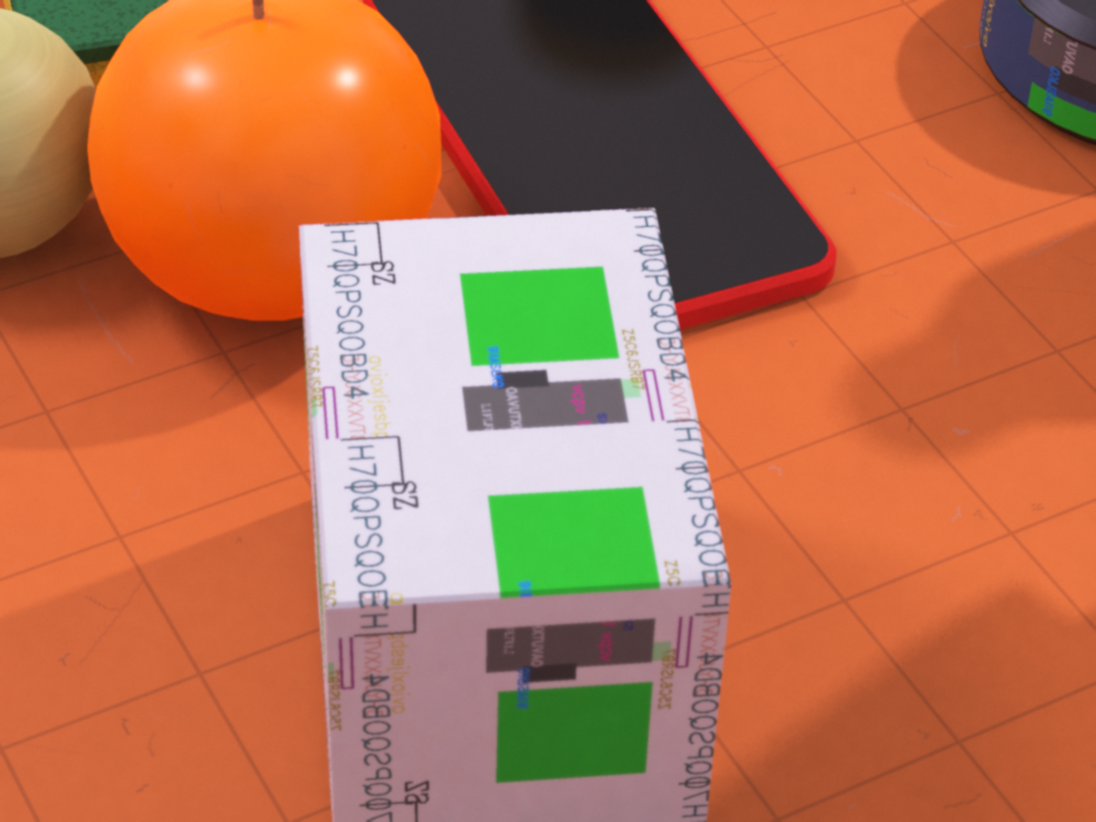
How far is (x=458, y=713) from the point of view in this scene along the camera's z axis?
50.5 cm

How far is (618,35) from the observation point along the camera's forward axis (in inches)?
28.00

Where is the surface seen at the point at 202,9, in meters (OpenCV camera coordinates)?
(-0.074, -0.086, 0.612)

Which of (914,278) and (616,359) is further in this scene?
(914,278)

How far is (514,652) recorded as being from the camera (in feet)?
1.625

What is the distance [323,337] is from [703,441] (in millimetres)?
121

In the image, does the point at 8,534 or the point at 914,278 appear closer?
the point at 8,534

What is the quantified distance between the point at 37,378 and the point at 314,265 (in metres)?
0.112

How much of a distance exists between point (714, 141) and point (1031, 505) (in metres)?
0.128

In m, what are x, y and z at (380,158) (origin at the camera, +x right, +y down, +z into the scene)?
(-0.035, -0.053, 0.606)

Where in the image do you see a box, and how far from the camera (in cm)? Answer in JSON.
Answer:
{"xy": [510, 522], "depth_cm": 49.7}

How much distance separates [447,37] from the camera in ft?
2.325

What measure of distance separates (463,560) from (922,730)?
0.400 feet

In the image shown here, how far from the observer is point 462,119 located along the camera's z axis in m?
0.686

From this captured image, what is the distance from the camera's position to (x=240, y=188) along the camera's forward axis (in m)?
0.596

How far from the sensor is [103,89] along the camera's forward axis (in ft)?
2.027

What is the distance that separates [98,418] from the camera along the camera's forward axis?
622 mm

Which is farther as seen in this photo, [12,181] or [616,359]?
[12,181]
